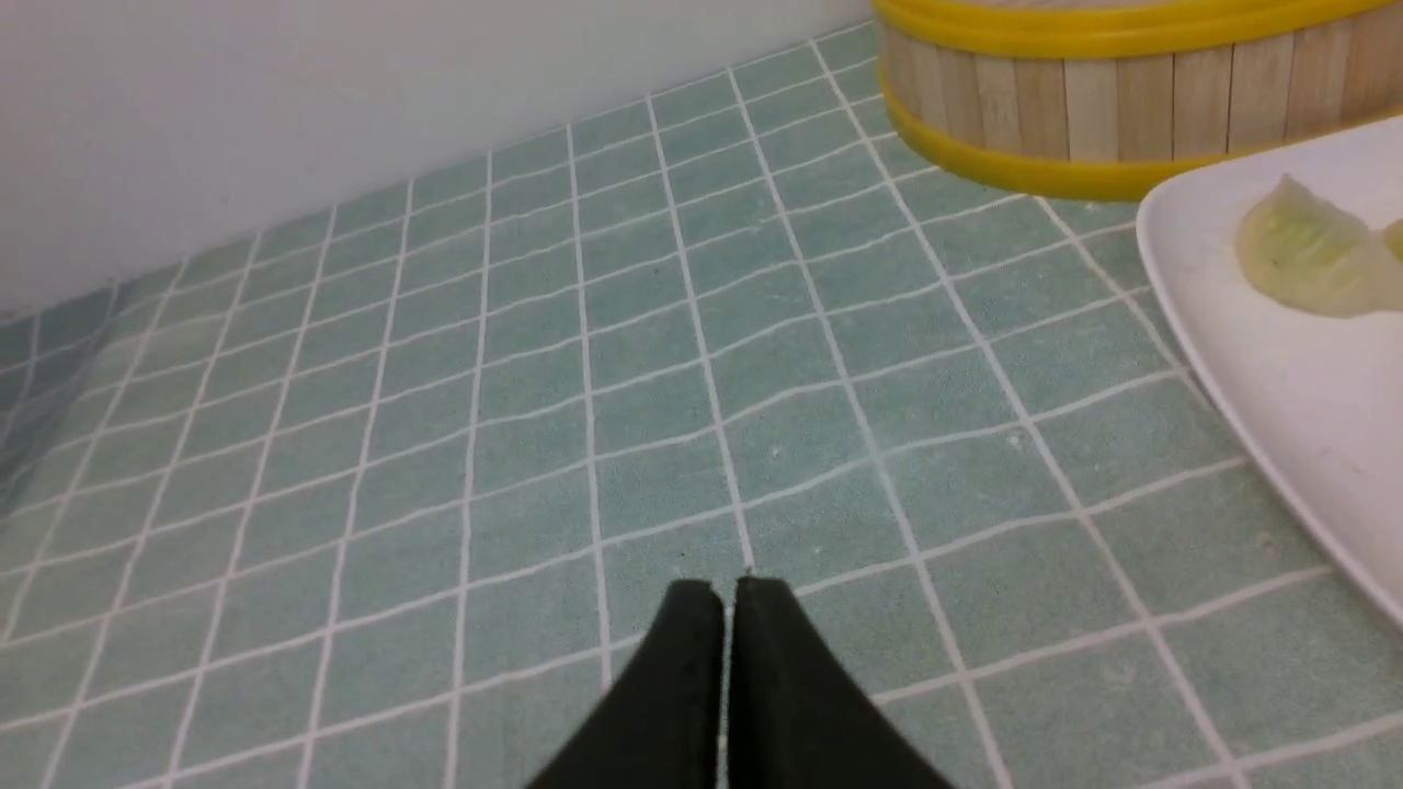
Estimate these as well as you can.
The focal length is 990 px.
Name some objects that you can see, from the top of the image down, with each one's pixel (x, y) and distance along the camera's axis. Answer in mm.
round wooden basket: [1084, 99], 351 mm
pale green vegetable piece: [1300, 250], 292 mm
white plate: [1316, 402], 275 mm

